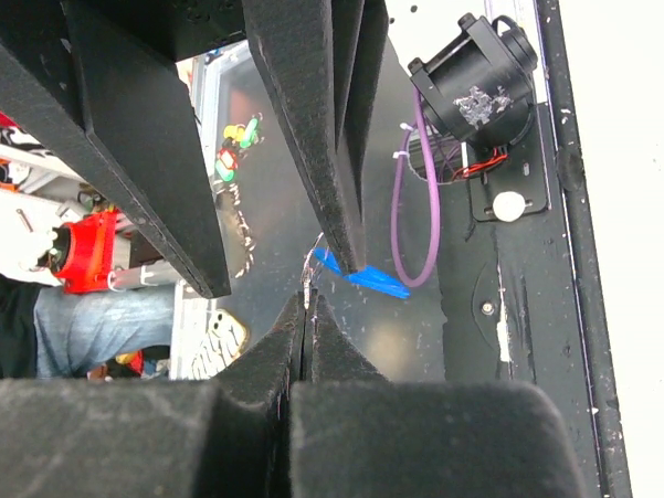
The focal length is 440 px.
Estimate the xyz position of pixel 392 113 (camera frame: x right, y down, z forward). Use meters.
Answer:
(0.073, -0.165, 0.524)

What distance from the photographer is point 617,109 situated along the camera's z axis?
381 mm

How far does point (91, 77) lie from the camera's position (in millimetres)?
99

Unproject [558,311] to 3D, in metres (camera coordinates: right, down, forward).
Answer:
(0.200, 0.056, 0.384)

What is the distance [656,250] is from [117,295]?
833 mm

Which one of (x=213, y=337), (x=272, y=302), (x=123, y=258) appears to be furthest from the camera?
(x=123, y=258)

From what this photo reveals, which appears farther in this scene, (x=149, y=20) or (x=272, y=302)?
(x=272, y=302)

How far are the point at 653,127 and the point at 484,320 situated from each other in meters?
0.22

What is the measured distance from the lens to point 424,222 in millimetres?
475

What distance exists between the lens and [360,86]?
0.13m

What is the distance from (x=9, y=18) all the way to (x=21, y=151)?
187.2cm

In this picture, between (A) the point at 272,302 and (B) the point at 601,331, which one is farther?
(A) the point at 272,302

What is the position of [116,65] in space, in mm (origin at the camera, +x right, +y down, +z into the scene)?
(-55, -47, 108)

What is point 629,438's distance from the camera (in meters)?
0.34

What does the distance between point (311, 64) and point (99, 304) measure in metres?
0.89

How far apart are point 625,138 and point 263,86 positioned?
506 mm

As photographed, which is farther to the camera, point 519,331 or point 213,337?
point 213,337

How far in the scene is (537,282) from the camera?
39.8cm

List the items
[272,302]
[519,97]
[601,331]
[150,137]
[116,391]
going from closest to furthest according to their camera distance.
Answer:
[116,391], [150,137], [519,97], [601,331], [272,302]

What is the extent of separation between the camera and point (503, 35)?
323 millimetres

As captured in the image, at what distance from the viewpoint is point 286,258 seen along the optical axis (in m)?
0.59

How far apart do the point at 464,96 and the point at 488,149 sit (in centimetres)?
12.3

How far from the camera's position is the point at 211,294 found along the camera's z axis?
0.13m
